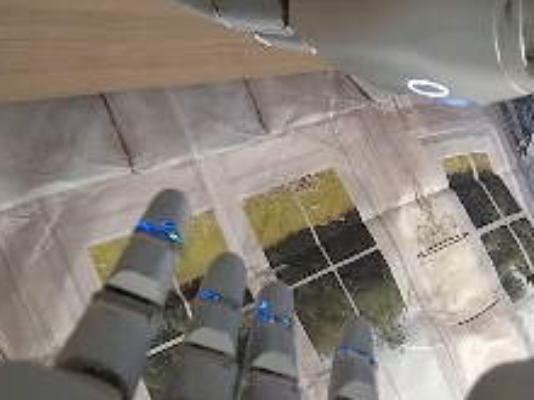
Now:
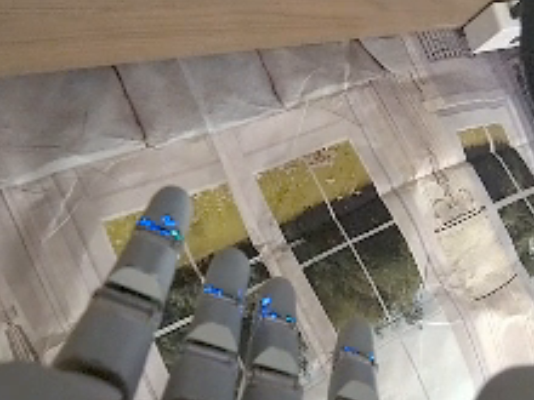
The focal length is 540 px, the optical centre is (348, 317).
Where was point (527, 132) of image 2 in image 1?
[510, 158]
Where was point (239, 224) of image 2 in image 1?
[223, 248]
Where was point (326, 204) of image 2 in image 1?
[310, 230]
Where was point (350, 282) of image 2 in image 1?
[333, 306]
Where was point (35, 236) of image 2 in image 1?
[19, 260]
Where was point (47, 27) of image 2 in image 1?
[35, 58]
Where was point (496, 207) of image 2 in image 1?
[478, 233]
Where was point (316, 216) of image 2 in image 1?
[300, 242]
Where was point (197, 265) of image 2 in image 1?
[182, 288]
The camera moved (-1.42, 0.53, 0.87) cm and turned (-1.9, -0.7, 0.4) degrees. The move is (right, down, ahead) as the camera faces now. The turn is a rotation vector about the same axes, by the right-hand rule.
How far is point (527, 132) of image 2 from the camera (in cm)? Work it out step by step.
Match in image 1: (510, 158)
Lens distortion: small, but non-square pixels can throw off triangulation
Depth by eye ≈ 98.0 cm
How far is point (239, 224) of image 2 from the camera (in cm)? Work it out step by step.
Match in image 1: (223, 248)
Lens distortion: small, but non-square pixels can throw off triangulation
Depth by eye ≈ 66.3 cm
